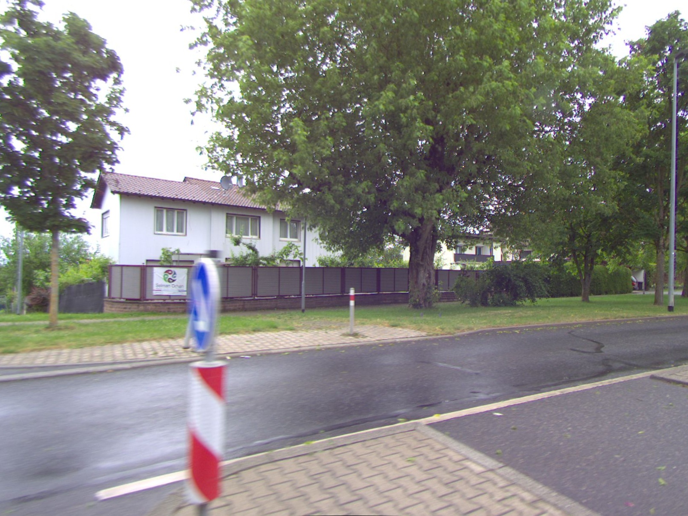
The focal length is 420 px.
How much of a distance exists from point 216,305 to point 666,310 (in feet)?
50.4

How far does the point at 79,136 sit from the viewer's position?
9.06m

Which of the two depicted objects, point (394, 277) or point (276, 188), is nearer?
point (276, 188)

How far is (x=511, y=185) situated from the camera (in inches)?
709

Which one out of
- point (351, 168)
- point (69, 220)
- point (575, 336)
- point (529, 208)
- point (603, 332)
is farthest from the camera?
point (529, 208)

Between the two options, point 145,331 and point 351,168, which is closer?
point 145,331

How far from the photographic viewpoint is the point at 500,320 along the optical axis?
32.2 ft

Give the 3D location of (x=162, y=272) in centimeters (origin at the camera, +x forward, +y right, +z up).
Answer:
(1581, -672, -52)

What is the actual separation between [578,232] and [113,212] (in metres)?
27.2

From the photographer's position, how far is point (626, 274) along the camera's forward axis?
41.0 metres

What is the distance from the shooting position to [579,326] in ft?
32.4

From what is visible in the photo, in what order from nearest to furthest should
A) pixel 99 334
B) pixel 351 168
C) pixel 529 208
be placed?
pixel 99 334 → pixel 351 168 → pixel 529 208

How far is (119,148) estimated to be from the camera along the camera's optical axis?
919 cm

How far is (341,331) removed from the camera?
8.32 meters

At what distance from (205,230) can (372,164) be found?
18349 mm

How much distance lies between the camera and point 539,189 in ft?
51.5

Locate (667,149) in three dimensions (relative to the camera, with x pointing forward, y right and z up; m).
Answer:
(16.43, 12.73, 4.10)

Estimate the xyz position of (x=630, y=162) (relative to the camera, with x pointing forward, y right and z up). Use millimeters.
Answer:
(18040, 12350, 3938)

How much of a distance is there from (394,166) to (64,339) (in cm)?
926

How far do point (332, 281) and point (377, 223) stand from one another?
551 centimetres

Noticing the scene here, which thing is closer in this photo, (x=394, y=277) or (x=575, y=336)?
(x=575, y=336)

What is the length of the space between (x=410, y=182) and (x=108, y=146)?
7.36 meters

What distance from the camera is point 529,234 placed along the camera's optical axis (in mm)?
21009
